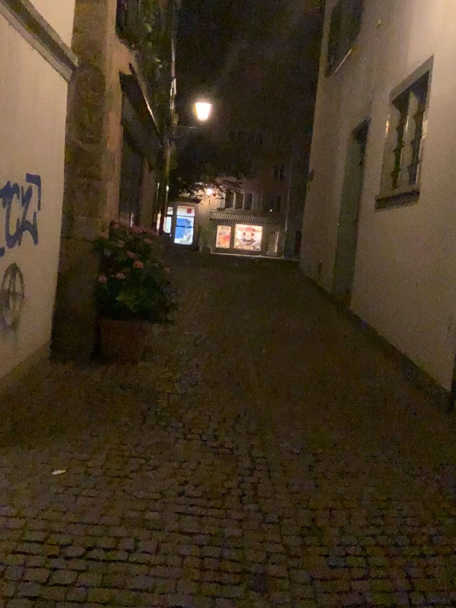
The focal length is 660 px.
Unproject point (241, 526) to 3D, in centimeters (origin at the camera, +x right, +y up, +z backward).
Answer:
(7, -113, -338)

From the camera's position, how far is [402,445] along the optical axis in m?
4.53

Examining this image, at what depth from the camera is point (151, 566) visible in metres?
2.94

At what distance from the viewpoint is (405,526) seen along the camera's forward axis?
3.47m

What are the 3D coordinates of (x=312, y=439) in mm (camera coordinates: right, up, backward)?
(590, -946, -4628)

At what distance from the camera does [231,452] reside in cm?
434

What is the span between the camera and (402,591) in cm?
290

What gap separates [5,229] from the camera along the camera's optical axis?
14.7 ft

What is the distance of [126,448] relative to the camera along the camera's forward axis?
4198 mm

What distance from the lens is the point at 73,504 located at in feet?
11.1

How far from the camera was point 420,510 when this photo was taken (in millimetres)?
3640
